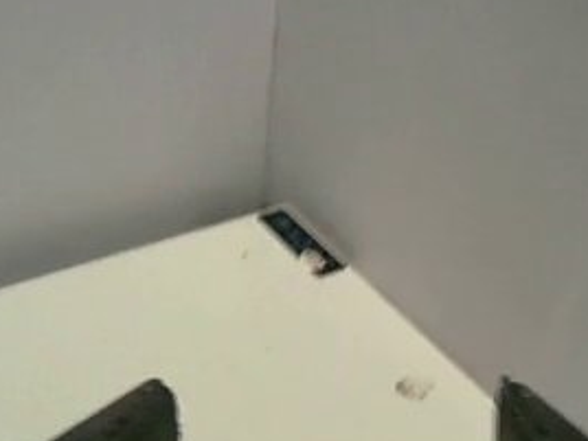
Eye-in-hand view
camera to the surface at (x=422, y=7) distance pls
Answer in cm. 65.7 centimetres
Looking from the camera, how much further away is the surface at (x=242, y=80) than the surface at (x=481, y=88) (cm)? 21.3 centimetres
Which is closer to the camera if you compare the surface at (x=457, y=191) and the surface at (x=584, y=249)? the surface at (x=584, y=249)
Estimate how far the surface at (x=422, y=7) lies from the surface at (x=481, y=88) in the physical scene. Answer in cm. 8.2 centimetres
